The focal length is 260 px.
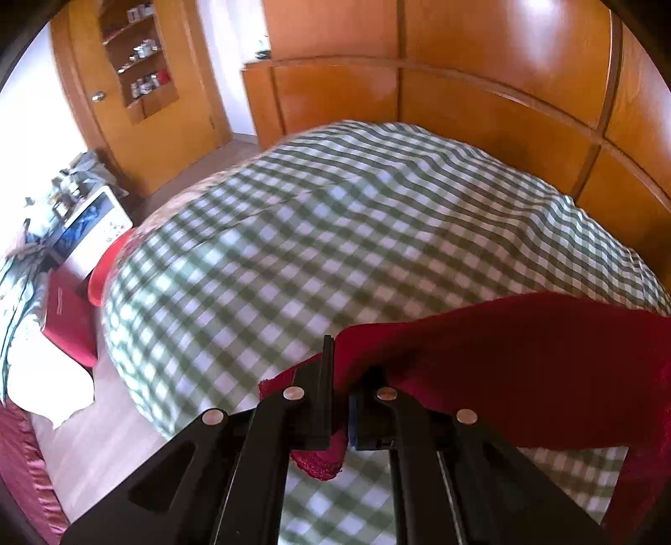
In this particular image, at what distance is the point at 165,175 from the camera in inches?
60.63

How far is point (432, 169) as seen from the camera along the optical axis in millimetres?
322

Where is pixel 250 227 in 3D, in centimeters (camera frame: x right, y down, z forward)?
(-9.4, -6.1, 27.2)

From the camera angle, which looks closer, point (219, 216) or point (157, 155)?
point (219, 216)

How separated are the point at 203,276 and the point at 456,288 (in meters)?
0.253

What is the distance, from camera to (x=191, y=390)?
18.1 centimetres

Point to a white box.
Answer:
(97, 222)

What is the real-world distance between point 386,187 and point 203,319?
0.854 feet

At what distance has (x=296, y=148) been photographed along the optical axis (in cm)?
38.5

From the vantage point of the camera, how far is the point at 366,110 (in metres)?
0.470

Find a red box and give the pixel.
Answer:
[63, 319]

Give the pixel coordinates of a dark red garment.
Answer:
(524, 369)

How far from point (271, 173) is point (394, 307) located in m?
0.265

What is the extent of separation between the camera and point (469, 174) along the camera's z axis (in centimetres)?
31.6

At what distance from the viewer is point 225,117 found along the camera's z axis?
168.2cm

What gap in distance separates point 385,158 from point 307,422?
358mm

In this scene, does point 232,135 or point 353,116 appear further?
point 232,135

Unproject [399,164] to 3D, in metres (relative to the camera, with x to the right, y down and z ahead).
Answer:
(0.089, -0.164, 0.327)

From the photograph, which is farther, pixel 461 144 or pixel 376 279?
pixel 461 144

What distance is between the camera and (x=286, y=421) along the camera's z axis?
0.065 metres

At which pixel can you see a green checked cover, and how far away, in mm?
(336, 235), 271 mm
